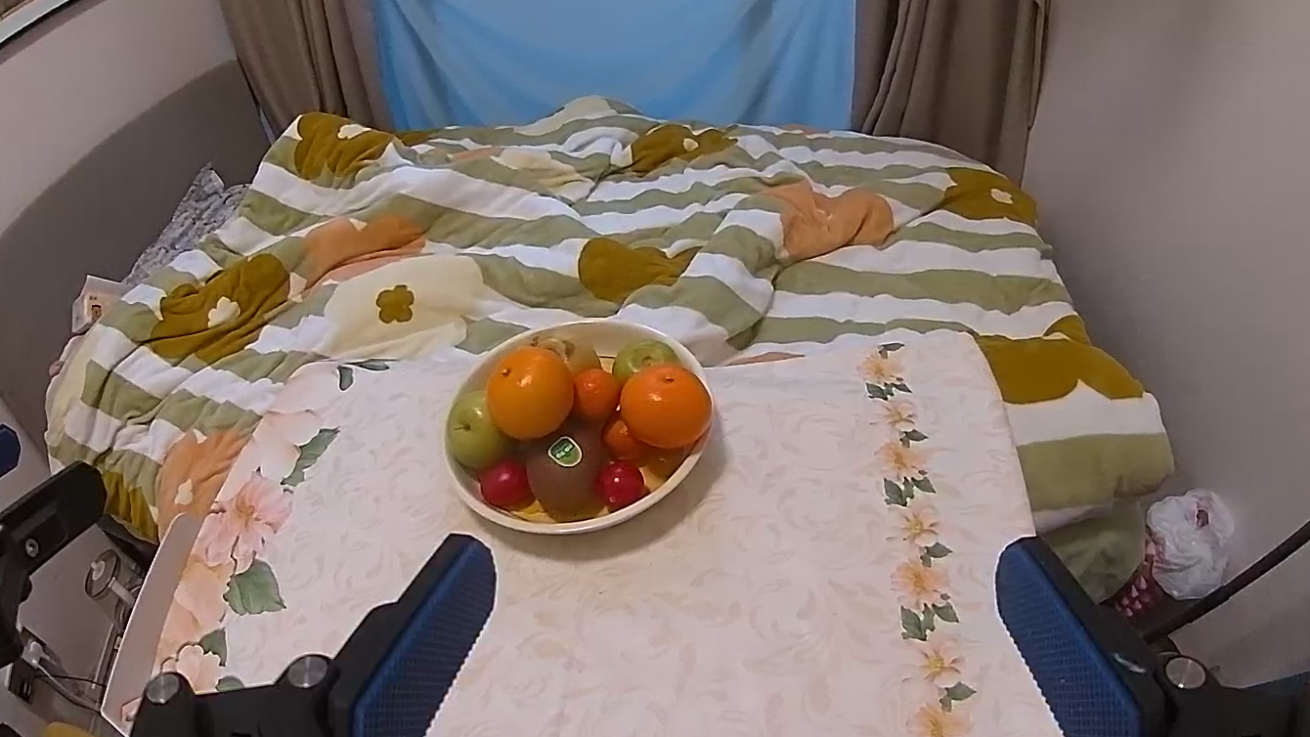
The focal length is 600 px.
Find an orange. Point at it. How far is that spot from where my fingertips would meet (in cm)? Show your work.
Where the fingertips would meet: pixel (747, 539), depth ≈ 12.9 cm
Orange: pixel (667, 405), depth ≈ 36.9 cm
Ahead = object depth - fingertip depth = 36.9 - 12.9 = 24.0 cm
Right of the fingertips ≈ -4.8 cm
Down from the fingertips ≈ -1.7 cm
Total distance = sqrt(ahead^2 + right^2 + down^2) = sqrt(24.0^2 + (-4.8)^2 + (-1.7)^2) = 24.5 cm
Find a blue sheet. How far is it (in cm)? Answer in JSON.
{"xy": [710, 3], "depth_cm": 131.7}
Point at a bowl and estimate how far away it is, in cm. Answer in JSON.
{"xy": [542, 519], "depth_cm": 37.5}
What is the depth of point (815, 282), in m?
0.903
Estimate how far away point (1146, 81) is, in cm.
76.9
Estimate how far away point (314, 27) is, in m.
1.058
